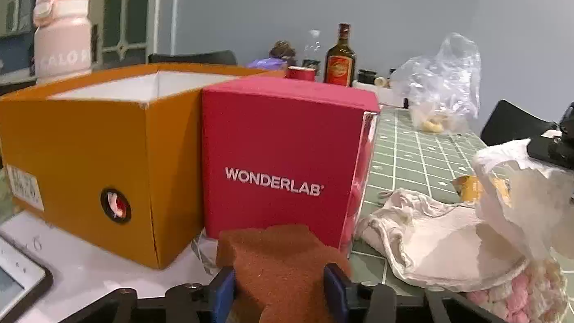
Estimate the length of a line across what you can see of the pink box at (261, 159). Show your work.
True size ~ 11.5 cm
Edge pixels: (202, 152), (368, 172)
Apparent size = sqrt((368 - 202)**2 + (172 - 152)**2) = 167 px
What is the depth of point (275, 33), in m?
1.048
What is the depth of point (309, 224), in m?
0.213
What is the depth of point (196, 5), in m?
1.083
